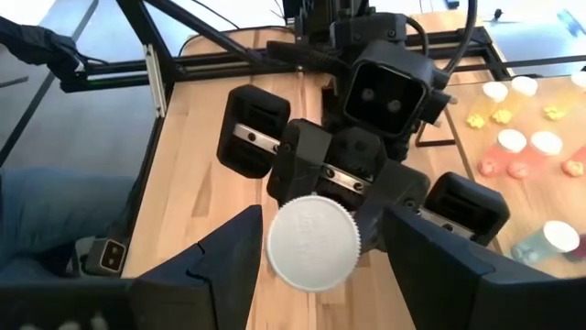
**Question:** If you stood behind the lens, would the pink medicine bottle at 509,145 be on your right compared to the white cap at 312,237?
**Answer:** Yes.

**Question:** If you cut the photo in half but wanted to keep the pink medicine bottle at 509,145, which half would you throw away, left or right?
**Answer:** Left.

